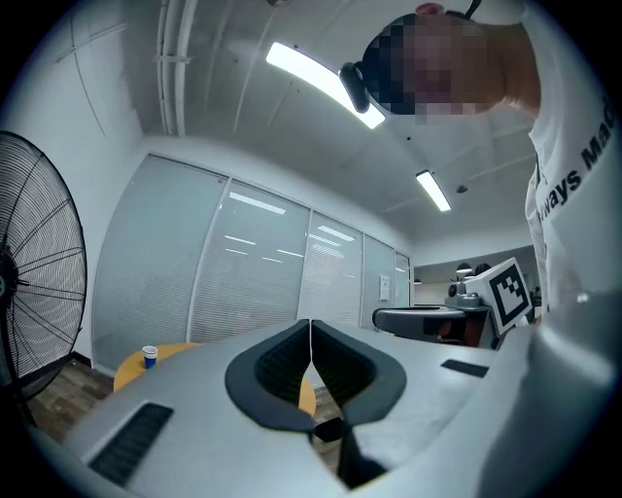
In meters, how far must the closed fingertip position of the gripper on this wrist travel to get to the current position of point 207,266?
1.534

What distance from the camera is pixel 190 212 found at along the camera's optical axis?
1.232m

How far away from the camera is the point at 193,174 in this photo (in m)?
1.283

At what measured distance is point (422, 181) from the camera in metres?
1.734

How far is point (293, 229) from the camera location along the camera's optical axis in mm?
1845

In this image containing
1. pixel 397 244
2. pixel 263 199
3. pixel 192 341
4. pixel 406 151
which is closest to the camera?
pixel 192 341

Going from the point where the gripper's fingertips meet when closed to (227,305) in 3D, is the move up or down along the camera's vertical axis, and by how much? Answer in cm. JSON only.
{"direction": "down", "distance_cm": 50.9}

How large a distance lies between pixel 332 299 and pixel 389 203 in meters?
2.824

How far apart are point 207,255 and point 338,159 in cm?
263.3

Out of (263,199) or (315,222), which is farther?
(315,222)

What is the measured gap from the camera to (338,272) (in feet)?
6.822

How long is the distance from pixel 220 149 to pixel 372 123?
6.032ft

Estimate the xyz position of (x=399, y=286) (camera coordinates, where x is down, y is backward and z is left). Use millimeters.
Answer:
(851, -2985, -2016)

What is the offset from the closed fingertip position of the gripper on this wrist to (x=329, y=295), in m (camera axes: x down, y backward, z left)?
(0.571, -1.811, -0.245)

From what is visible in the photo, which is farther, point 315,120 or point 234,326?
point 315,120

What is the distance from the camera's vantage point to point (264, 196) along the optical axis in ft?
5.630

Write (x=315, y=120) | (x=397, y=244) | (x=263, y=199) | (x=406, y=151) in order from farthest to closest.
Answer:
1. (x=397, y=244)
2. (x=406, y=151)
3. (x=315, y=120)
4. (x=263, y=199)

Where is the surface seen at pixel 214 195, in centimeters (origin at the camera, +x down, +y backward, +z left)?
(-59.6, -139.0, 106.6)

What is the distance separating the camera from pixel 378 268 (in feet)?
8.587

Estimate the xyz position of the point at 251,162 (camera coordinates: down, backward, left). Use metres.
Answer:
(-1.139, -1.693, 0.791)

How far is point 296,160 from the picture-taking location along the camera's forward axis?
2.102 meters

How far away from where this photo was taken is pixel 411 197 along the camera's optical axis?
2.982 metres

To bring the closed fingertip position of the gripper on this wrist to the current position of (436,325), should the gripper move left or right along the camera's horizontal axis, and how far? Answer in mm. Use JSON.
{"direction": "right", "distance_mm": 122}

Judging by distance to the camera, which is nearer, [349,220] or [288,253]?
[288,253]

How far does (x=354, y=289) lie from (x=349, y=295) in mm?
138

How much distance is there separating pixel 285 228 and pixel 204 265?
0.989m

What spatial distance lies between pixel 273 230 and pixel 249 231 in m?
0.286
